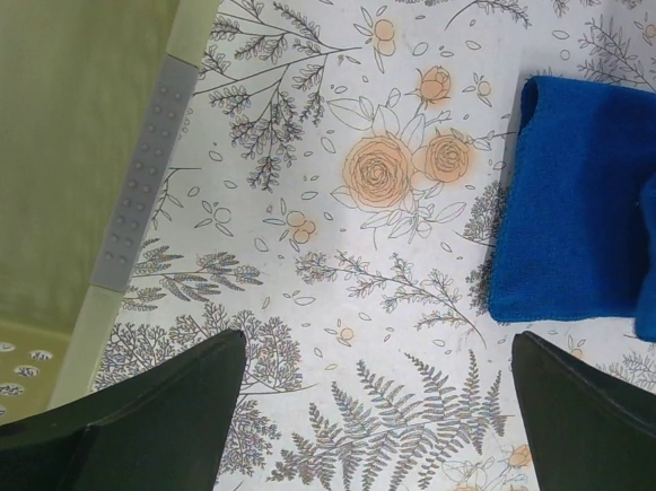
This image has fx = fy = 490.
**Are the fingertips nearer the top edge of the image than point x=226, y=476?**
Yes

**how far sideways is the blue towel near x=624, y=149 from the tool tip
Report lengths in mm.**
Right by 148 millimetres

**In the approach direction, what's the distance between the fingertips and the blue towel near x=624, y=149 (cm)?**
17 centimetres

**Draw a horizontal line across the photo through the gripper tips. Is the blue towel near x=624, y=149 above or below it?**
Above

